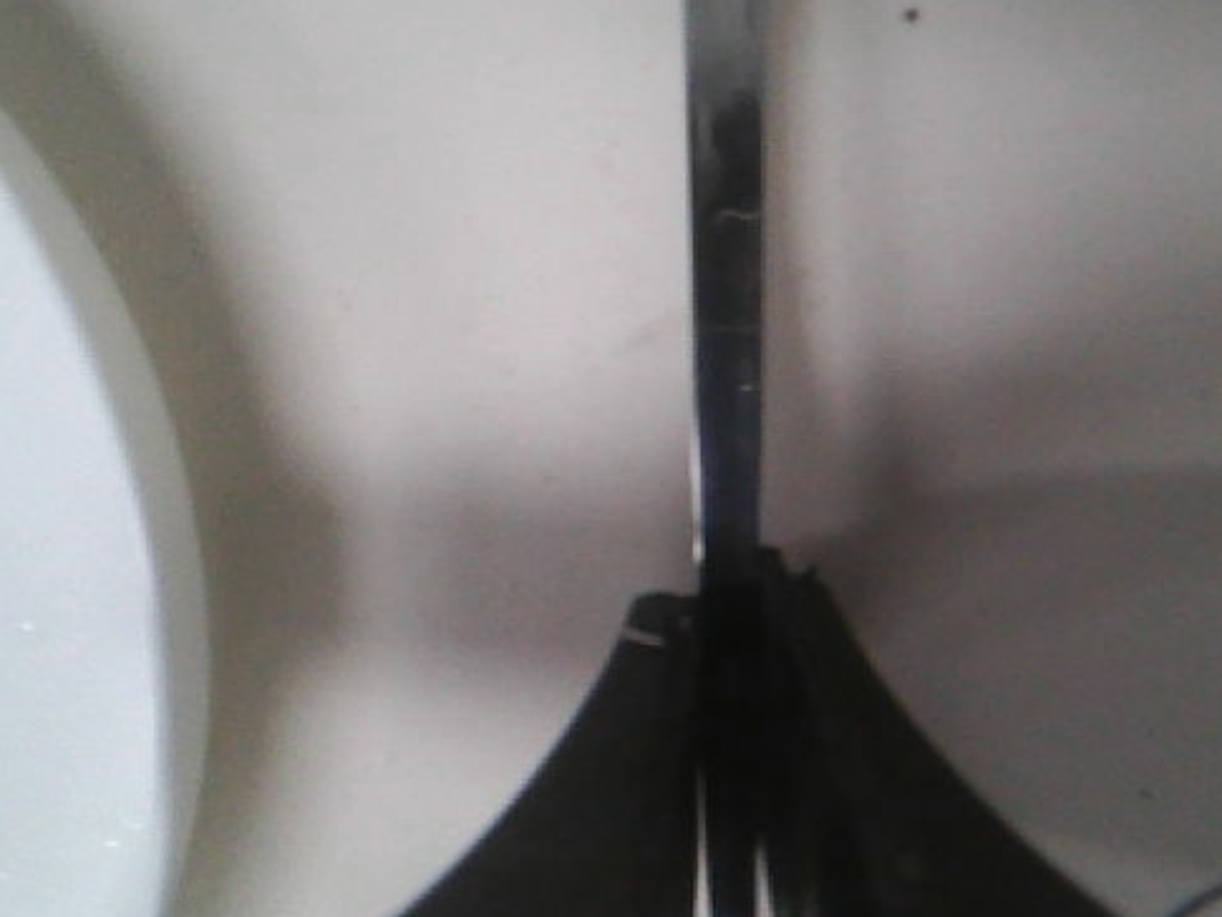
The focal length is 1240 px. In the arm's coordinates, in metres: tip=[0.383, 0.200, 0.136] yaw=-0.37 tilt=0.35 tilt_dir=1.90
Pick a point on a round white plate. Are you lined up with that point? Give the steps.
Round white plate: at (56, 570)
Going straight down, the gripper lands at: (771, 643)
Offset right in the picture ~ -0.078 m
Offset up in the picture ~ 0.007 m
Picture right, in the arm's axes = (cos(yaw), sin(yaw)) = (cos(-0.37), sin(-0.37)) = (0.932, -0.362)
Picture up, in the arm's axes = (-sin(yaw), cos(yaw)) = (0.362, 0.932)
Move = offset right * picture right + offset up * picture up = -0.078 * (0.932, -0.362) + 0.007 * (0.362, 0.932) = (-0.070, 0.035) m
Goal = tip + move = (0.383, 0.200) + (-0.070, 0.035) = (0.313, 0.235) m
Length of the move = sqrt((-0.070)**2 + 0.035**2) = 0.078 m
Lined up (within 0.02 m)? 0.078 >= 0.02, so no
